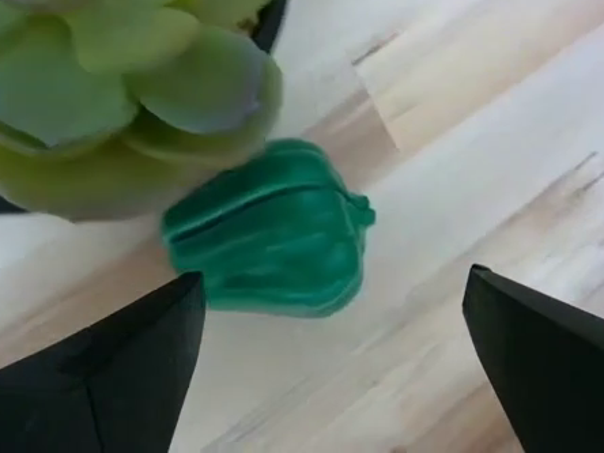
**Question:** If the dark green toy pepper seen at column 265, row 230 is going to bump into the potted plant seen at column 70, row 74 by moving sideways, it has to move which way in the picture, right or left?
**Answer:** left

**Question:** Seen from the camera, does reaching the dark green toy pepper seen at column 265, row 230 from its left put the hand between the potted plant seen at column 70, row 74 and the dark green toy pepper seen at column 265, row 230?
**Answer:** yes

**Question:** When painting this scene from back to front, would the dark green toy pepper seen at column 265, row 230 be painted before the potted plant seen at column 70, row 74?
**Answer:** yes

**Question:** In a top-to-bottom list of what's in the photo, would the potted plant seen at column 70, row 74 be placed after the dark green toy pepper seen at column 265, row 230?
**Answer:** no

